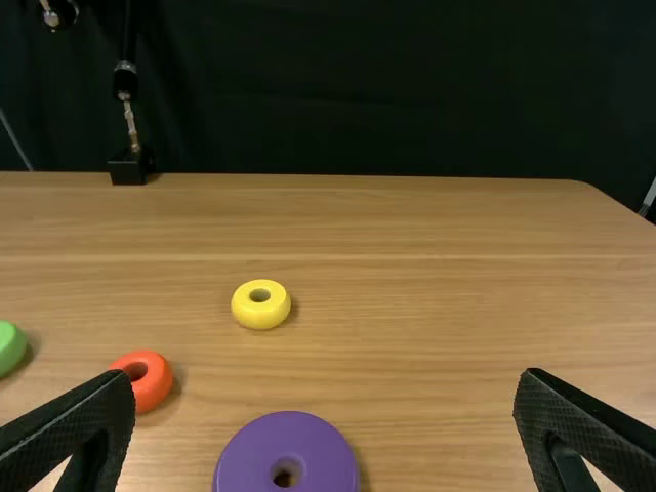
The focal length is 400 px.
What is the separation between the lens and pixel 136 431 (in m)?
0.246

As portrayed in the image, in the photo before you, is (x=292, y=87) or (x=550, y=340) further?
(x=292, y=87)

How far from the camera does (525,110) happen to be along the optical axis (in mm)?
666

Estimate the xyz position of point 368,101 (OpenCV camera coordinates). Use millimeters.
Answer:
(78, -241, 656)

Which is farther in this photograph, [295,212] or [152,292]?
[295,212]

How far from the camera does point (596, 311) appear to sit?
0.358m

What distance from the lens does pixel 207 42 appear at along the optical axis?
1.998 ft

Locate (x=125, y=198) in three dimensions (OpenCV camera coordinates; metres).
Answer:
(-0.259, -0.066, 0.524)

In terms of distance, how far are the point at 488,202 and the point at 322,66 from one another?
33.1cm

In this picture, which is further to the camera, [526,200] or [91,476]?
[526,200]

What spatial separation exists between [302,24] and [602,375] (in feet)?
1.906

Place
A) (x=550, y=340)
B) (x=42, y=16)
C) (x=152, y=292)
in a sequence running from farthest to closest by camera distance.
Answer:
1. (x=42, y=16)
2. (x=152, y=292)
3. (x=550, y=340)

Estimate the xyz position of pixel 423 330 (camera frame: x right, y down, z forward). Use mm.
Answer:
(85, 69, 331)

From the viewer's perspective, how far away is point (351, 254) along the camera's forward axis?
42.6 centimetres

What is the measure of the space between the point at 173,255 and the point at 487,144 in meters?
0.561

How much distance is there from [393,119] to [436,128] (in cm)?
7.7

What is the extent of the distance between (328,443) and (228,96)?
58.0 cm

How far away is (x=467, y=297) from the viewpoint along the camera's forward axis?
369 millimetres

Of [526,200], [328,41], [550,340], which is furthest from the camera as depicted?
[328,41]

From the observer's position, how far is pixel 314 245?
438mm

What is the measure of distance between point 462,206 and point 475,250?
0.376 ft

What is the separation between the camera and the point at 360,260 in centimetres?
41.7

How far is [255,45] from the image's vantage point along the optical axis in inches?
24.10
